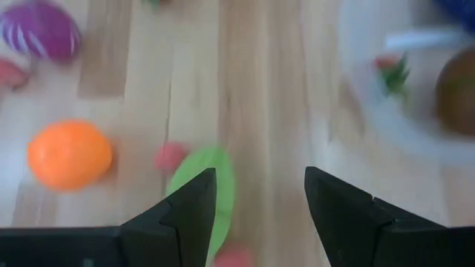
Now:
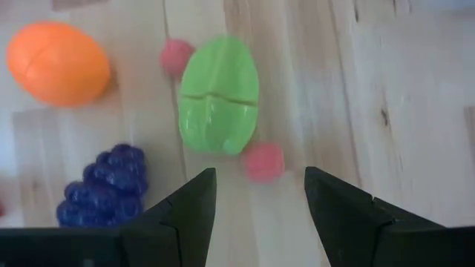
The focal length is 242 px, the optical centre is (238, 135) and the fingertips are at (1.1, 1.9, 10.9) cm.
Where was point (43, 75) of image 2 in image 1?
[53, 167]
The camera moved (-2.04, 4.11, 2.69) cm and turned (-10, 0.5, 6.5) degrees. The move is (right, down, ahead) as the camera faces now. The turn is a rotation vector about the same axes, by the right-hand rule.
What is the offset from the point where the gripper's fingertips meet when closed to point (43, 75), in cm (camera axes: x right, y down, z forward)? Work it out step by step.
In image 1: (53, 167)
Lens distortion: small
With the camera's turn undone = (53, 167) rotated by (10, -0.5, -6.5) degrees = (55, 145)
Disparity in y = 145 - 75 = 70 px
Pixels from centre = 145 - 135 = 10 px
Depth = (focal length · move down - pixels from centre · move ahead) / disparity = (242 · 4.11 - 10 · 2.69) / 70 = (994.62 - 26.9) / 70 = 967.72 / 70 = 13.8 cm
Right of the camera ≈ -11.3 cm
Down from the camera ≈ -3.5 cm
Offset = (right, down, depth) - fingertips = (-11.3, -3.5, 13.8) - (1.1, 1.9, 10.9) = (-12.4, -5.4, 2.9) cm
Between the fingers? no
